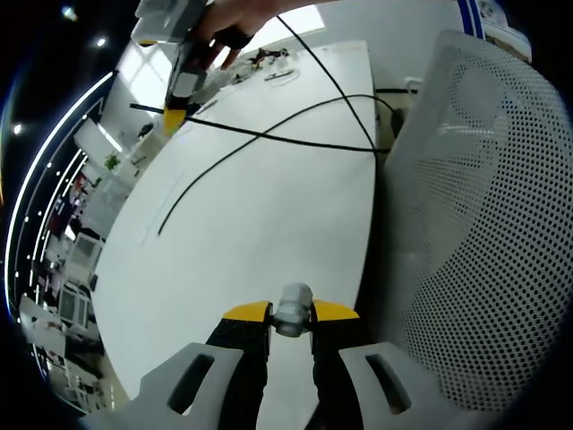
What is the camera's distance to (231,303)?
239 mm

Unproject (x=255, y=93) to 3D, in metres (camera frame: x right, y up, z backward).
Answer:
(-0.159, 0.576, -0.747)

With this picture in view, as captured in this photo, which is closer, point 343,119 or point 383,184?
point 383,184

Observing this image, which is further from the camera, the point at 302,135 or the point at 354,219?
the point at 302,135

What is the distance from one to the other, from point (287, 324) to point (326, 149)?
315 millimetres

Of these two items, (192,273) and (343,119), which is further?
(343,119)

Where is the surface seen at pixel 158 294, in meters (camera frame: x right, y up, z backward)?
(-0.277, -0.164, -0.304)

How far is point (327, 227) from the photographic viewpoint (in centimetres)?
24.9

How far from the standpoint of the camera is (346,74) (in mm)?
533

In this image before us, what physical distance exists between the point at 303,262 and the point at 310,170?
16.0 cm

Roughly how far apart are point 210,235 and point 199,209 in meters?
0.096

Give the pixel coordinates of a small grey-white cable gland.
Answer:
(293, 309)

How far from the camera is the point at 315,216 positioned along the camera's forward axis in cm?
26.5

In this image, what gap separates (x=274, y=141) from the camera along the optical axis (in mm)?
416

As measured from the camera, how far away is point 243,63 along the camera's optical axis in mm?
1110

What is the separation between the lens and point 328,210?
10.32 inches

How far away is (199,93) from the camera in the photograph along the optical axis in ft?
6.612

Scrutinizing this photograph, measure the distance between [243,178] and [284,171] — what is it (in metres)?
0.095
